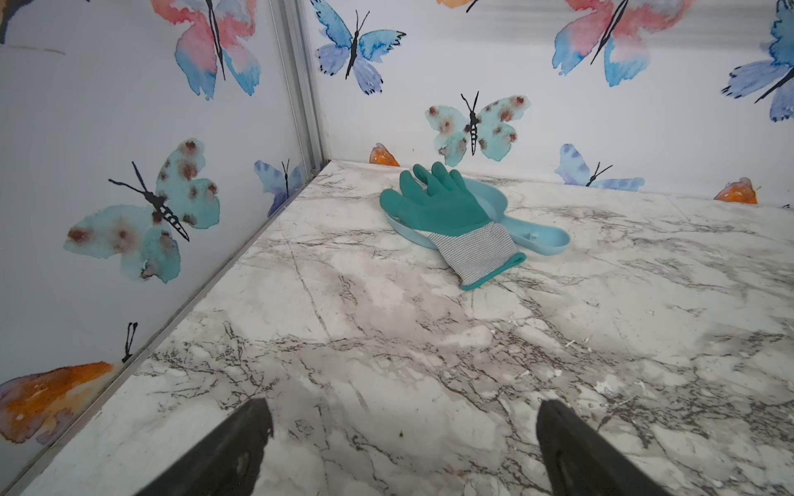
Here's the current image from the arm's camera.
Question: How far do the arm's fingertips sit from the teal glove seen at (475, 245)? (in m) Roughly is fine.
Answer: Roughly 0.19 meters.

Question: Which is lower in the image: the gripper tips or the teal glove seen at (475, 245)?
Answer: The gripper tips.

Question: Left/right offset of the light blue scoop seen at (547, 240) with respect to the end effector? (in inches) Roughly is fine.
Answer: 6 inches to the right.

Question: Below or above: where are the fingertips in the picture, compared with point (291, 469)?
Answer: Above.

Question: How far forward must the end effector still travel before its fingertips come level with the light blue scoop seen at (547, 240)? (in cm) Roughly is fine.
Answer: Roughly 18 centimeters.

